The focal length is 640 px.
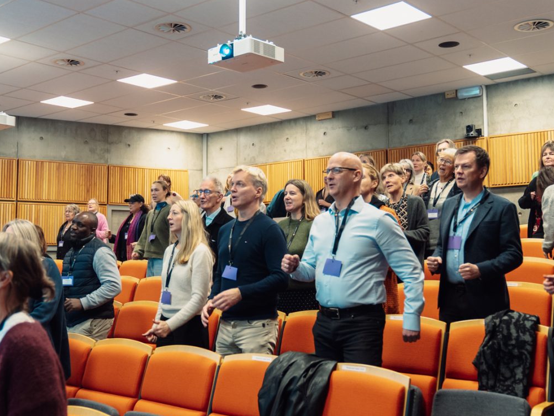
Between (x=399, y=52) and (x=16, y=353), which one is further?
(x=399, y=52)

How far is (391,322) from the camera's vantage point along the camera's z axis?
10.7ft

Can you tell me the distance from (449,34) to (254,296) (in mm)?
4902

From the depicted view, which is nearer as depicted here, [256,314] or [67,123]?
[256,314]

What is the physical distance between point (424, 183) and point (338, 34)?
6.13 ft

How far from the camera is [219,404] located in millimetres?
2952

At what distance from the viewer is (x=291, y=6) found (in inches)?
241

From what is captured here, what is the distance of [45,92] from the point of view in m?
9.19

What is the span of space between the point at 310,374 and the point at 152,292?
106 inches

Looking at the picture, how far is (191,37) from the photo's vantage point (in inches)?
274

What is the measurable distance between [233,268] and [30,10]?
406cm

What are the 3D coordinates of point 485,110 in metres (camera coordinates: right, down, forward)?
(3.00, -1.40, 9.44)

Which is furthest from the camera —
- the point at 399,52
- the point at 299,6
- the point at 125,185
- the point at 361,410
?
the point at 125,185

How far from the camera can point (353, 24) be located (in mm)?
6654

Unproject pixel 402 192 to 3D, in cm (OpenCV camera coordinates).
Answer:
(92, -12, 474)

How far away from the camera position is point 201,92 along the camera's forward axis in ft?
31.0

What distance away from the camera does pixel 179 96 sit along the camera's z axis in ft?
31.7

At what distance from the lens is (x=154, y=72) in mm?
8260

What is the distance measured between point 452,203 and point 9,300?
2.50 metres

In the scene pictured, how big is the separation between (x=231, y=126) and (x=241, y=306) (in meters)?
9.15

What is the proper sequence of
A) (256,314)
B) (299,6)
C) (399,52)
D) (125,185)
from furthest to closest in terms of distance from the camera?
(125,185), (399,52), (299,6), (256,314)

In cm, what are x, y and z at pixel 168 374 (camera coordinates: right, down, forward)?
(-54, 83, 316)
